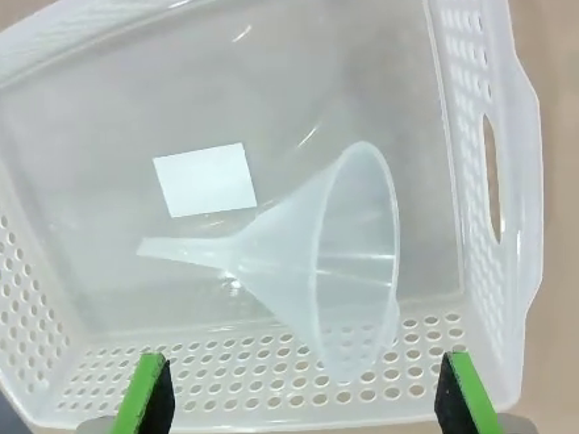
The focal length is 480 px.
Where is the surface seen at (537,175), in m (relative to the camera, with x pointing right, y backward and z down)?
(0.086, -0.151, -0.015)

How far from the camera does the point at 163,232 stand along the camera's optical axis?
0.882 feet

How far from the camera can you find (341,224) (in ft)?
0.833

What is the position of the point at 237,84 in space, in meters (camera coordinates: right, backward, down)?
(-0.025, -0.226, -0.065)

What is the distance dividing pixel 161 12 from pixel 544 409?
0.355 m

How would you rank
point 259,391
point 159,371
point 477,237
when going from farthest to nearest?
1. point 259,391
2. point 477,237
3. point 159,371

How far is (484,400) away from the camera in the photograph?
0.106 metres

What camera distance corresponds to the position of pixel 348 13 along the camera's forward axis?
20.4 cm

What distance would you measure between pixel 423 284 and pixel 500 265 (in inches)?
3.25

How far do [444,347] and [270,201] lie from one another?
120mm

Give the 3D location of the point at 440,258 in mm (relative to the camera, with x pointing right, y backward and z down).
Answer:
(83, -253, 22)

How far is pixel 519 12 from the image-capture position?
190mm

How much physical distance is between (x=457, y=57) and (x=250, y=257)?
14.8cm

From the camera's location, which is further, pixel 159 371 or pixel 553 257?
pixel 553 257

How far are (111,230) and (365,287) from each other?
0.507 feet

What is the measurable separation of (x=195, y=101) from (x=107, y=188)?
3.03 inches

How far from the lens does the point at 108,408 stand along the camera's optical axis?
25.3cm

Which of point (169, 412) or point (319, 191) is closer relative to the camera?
point (169, 412)

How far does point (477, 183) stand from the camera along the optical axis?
204 mm

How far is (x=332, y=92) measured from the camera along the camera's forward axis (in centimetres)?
22.2

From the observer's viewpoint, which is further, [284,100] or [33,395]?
[33,395]

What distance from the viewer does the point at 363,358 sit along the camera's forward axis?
0.243 metres

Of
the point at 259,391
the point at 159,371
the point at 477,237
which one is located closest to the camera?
the point at 159,371
